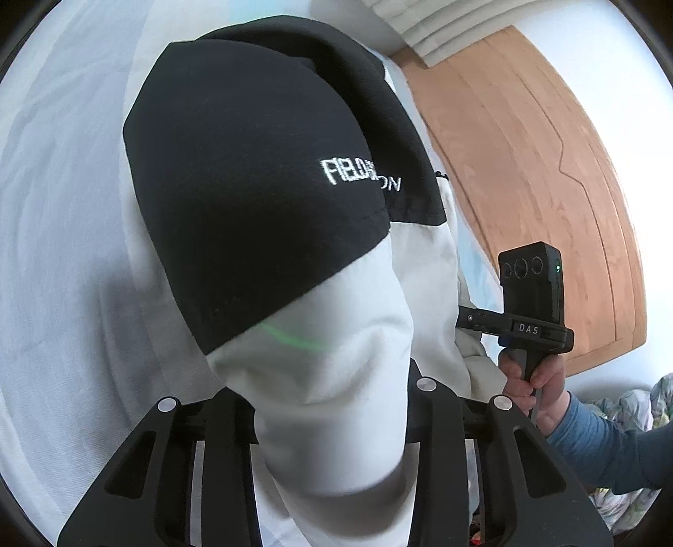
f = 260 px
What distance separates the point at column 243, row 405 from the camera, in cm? Somewhere near 7.9 centimeters.
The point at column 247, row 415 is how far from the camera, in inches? About 3.1 inches from the camera.
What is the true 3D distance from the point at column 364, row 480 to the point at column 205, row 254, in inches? Just about 3.1 inches.
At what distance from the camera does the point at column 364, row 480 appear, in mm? Approximately 60 millimeters.
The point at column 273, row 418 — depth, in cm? I'd say 6.2 centimeters.
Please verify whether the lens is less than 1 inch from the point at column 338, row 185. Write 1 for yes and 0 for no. 0
